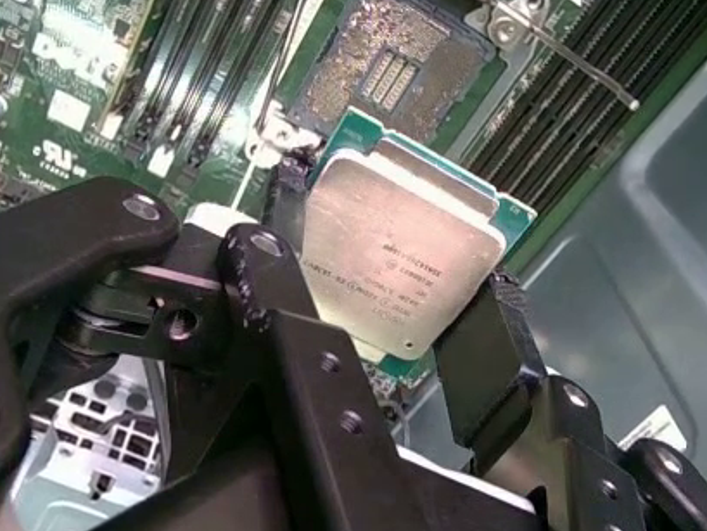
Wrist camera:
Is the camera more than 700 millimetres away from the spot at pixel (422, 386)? no
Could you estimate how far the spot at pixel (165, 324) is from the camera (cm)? roughly 10.6 centimetres
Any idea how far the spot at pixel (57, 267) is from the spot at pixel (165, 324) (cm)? roughly 2.4 centimetres
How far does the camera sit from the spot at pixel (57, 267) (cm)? roughly 8.4 centimetres
